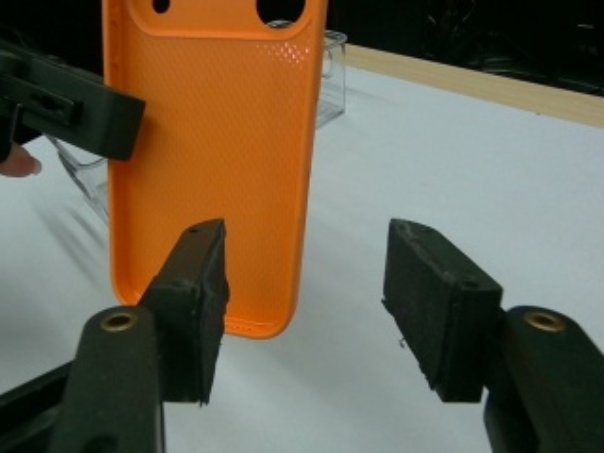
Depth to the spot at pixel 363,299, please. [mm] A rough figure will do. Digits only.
250

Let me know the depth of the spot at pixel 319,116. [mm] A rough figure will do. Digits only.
407

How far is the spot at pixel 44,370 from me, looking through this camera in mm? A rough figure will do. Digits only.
230

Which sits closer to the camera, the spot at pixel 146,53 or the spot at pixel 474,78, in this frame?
spot at pixel 146,53

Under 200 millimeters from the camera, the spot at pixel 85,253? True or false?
False.

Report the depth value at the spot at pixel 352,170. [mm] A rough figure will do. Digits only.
343

